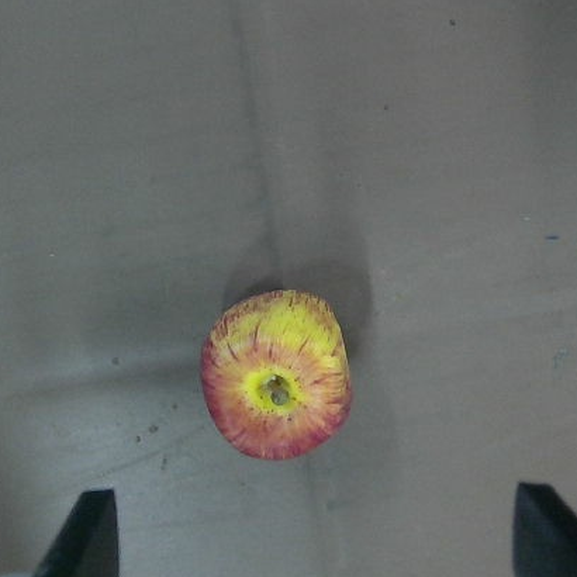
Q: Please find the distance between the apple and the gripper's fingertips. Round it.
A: Around 10 centimetres, I'd say.
